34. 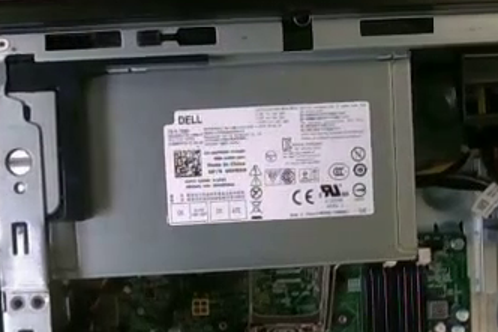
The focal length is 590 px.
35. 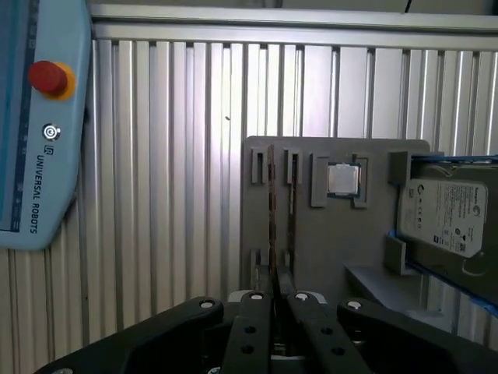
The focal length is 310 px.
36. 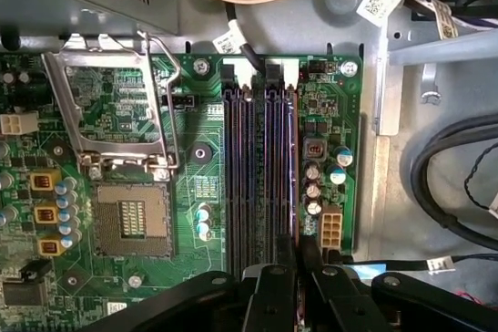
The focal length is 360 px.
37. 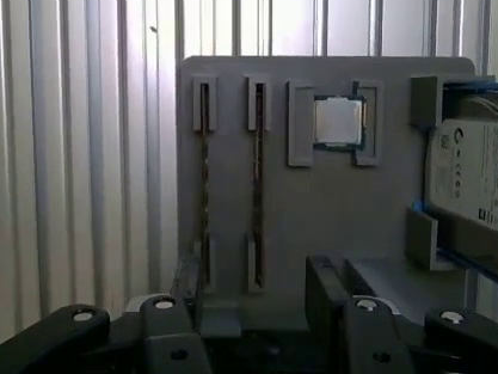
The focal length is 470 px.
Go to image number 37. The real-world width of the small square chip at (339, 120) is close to 32 millimetres.
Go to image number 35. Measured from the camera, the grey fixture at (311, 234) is 342 millimetres away.
